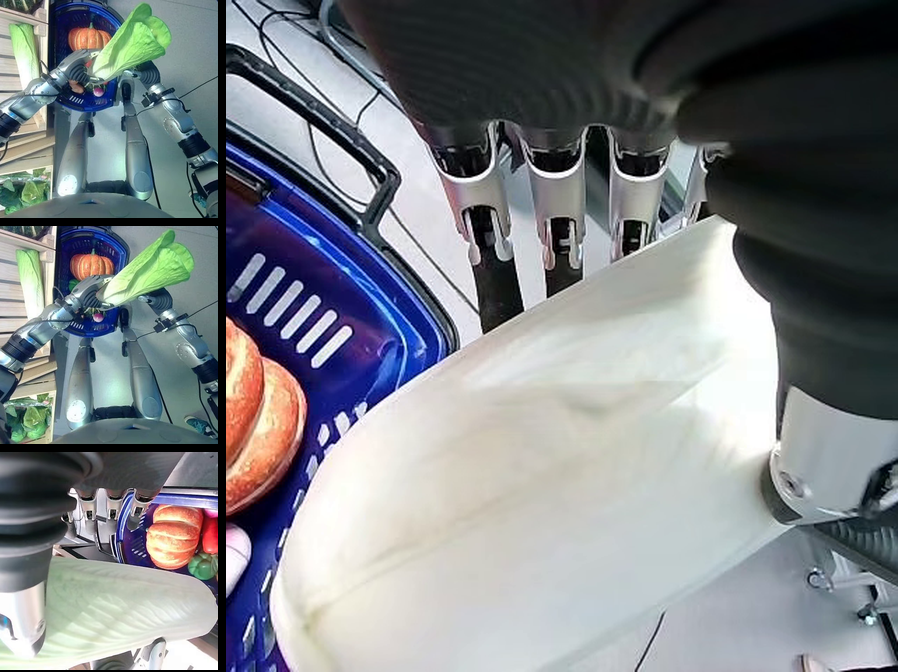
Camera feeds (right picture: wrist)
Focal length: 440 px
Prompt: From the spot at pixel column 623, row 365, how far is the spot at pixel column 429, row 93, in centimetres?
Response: 7.5 centimetres

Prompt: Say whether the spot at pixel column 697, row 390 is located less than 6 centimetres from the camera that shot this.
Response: no

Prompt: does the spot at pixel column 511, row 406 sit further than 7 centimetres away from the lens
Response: yes

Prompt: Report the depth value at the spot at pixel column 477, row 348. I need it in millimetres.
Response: 130 millimetres

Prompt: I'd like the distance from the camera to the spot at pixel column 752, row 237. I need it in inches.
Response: 2.4 inches

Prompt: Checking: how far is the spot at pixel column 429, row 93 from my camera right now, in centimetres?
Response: 7.9 centimetres

